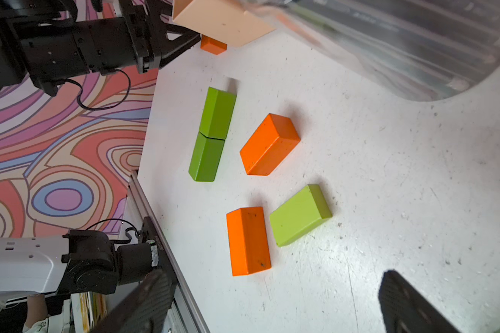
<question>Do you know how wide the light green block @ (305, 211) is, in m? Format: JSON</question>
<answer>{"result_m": 0.031}</answer>
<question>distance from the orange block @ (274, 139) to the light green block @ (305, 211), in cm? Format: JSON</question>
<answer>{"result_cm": 6.7}</answer>
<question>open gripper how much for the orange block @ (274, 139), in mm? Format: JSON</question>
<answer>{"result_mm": 39}</answer>
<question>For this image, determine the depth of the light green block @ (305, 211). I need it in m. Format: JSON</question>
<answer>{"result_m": 0.219}</answer>
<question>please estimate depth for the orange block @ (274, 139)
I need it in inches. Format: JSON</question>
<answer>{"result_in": 9.4}</answer>
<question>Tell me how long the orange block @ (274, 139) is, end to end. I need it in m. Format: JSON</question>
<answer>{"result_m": 0.067}</answer>
